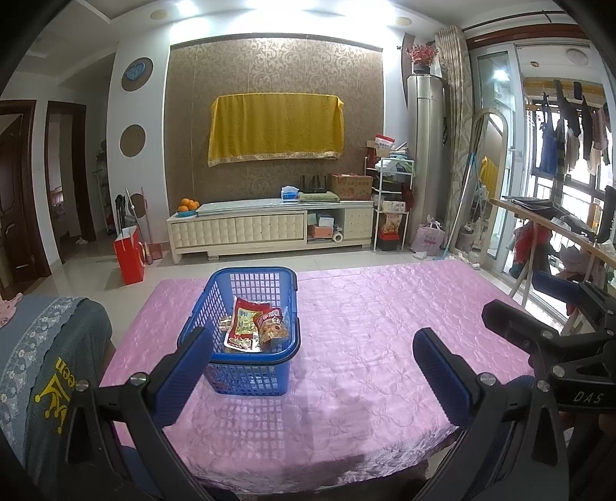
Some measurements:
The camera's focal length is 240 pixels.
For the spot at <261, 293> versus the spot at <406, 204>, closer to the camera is the spot at <261, 293>.
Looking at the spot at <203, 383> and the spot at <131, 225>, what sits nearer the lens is the spot at <203, 383>.
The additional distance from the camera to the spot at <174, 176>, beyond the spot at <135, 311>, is 2.0 feet.
